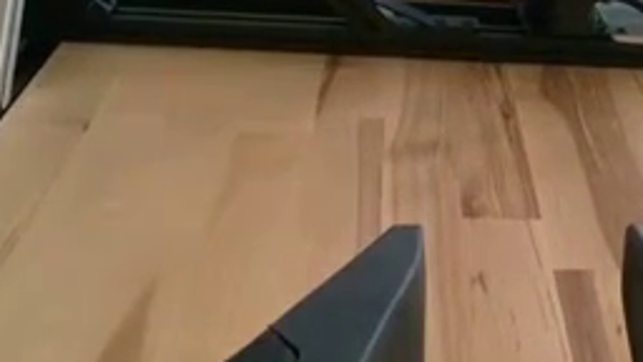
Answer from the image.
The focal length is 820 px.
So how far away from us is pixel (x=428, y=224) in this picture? Maybe 43.6 centimeters.
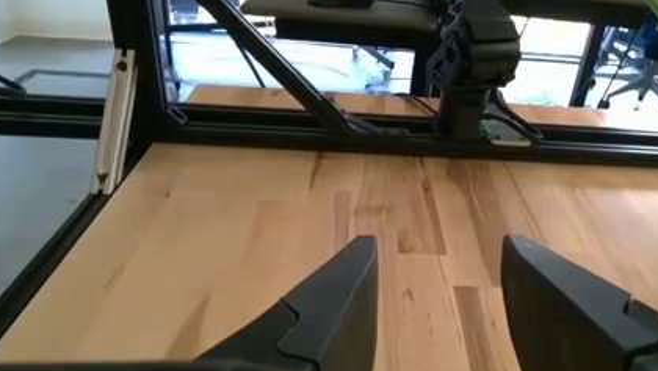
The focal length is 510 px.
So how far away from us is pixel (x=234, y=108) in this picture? Maybe 66.1 centimeters.
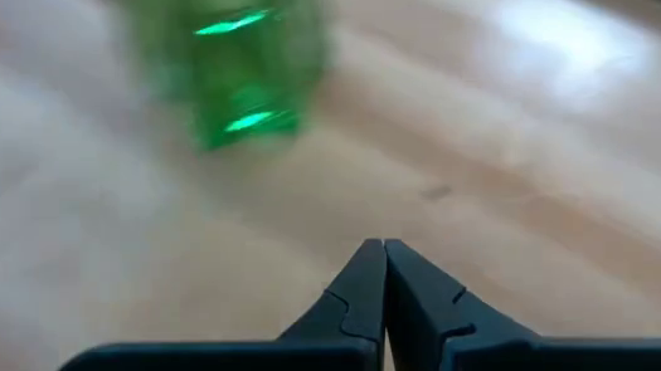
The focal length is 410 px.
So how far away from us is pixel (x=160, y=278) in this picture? Maybe 12.5 centimeters.
